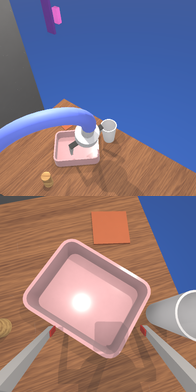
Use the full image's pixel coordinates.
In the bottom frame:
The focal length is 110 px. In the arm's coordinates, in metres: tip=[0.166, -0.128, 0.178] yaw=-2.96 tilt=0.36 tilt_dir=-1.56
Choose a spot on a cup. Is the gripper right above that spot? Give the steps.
Cup: pixel (169, 315)
Spot straight below the gripper: (95, 322)
Gap right in the picture ≈ 0.098 m
Gap up in the picture ≈ 0.014 m
Picture right, in the arm's axes = (cos(yaw), sin(yaw)) = (cos(-2.96), sin(-2.96)) = (-0.984, -0.181)
Picture up, in the arm's axes = (-sin(yaw), cos(yaw)) = (0.181, -0.984)
Move = gap right × picture right + gap up × picture up = 0.098 × (-0.984, -0.181) + 0.014 × (0.181, -0.984) = (-0.094, -0.032) m
New position = tip + move = (0.166, -0.128) + (-0.094, -0.032) = (0.072, -0.160) m
Length of the move = √((-0.094)² + (-0.032)²) = 0.099 m
Lined up (within 0.02 m)? 0.099 ≥ 0.02, so no
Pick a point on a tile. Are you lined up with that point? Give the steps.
Tile: pixel (110, 228)
Spot straight below the gripper: (95, 322)
Gap right in the picture ≈ 0.035 m
Gap up in the picture ≈ 0.213 m
Picture right, in the arm's axes = (cos(yaw), sin(yaw)) = (cos(-2.96), sin(-2.96)) = (-0.984, -0.181)
Picture up, in the arm's axes = (-sin(yaw), cos(yaw)) = (0.181, -0.984)
Move = gap right × picture right + gap up × picture up = 0.035 × (-0.984, -0.181) + 0.213 × (0.181, -0.984) = (0.004, -0.216) m
New position = tip + move = (0.166, -0.128) + (0.004, -0.216) = (0.170, -0.344) m
Length of the move = √(0.004² + (-0.216)²) = 0.216 m
Lined up (within 0.02 m)? 0.216 ≥ 0.02, so no
